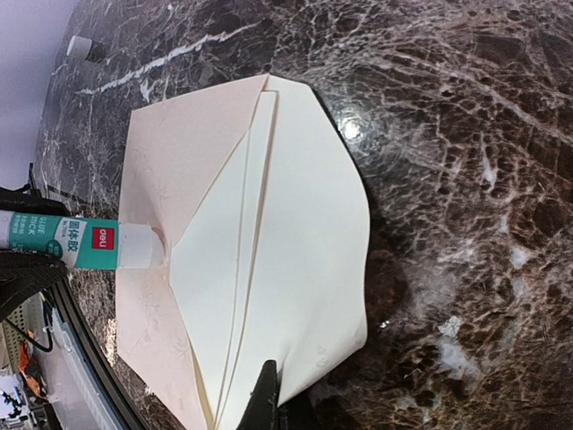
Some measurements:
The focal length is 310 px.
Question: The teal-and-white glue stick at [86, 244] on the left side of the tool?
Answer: yes

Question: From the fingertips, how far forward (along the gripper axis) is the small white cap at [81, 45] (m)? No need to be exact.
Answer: about 0.23 m

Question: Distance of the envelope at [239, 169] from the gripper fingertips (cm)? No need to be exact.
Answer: about 7 cm

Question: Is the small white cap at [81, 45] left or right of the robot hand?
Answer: left

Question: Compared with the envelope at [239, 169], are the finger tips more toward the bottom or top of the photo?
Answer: bottom

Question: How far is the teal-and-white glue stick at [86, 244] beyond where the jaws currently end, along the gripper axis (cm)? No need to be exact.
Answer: about 3 cm

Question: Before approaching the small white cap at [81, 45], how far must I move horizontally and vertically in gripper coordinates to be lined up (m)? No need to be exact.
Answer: 0.21 m left, 0.14 m up

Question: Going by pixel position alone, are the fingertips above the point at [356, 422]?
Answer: yes

